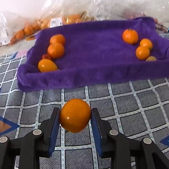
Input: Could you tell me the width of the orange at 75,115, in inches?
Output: Maybe 1.2 inches.
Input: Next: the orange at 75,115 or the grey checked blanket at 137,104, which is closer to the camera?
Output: The orange sits closer.
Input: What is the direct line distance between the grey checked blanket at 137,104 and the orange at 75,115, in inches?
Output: Somewhere around 4.8 inches.
